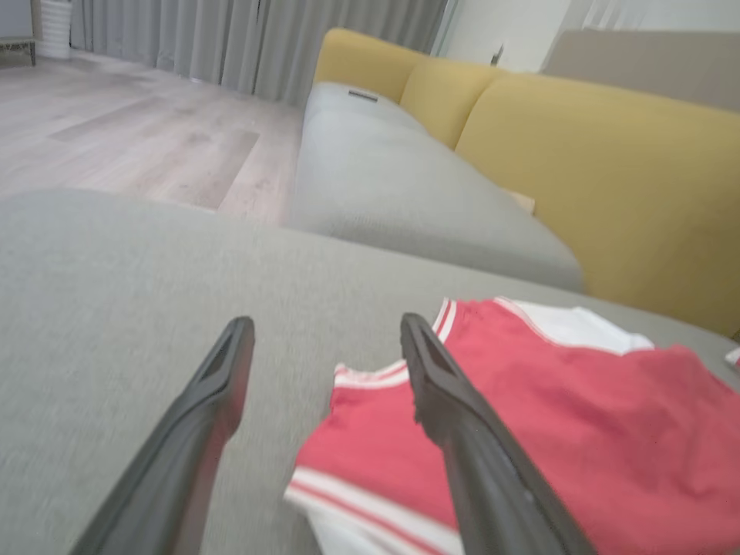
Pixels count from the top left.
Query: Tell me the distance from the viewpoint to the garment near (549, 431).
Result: Roughly 22.4 cm
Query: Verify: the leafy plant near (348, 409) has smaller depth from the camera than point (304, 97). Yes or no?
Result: I'd need a view that shows the leafy plant, and this one doesn't.
